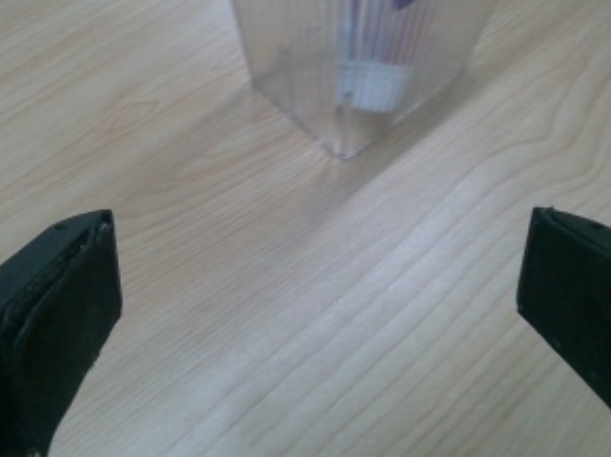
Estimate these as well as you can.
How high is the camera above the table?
around 199 millimeters
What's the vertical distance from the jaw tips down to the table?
around 96 millimeters
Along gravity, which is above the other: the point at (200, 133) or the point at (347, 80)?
the point at (347, 80)
